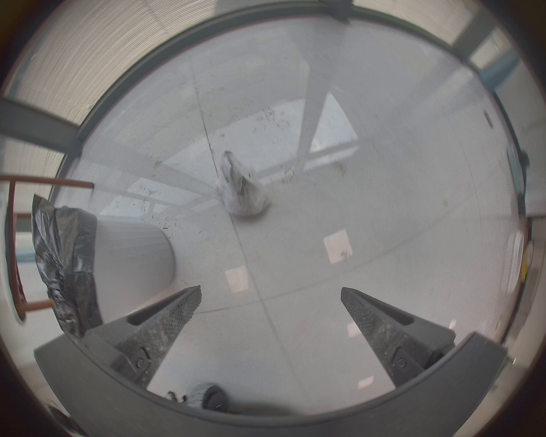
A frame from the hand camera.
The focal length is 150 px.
Pixel <212, 127> sits 30.6 cm from the camera.
The direct distance between pixel <337, 208> and pixel <353, 269> works out to 13.3 cm.
The depth of pixel <322, 319> is 27.9 cm.
The depth of pixel <337, 208> is 27.8 cm.
The z-distance from the camera to pixel <191, 129> is 31.6 cm.
Pixel <407, 216> appears at a camera distance of 26.5 cm.
From the viewpoint of this photo, pixel <353, 269> is 27.4 cm away.
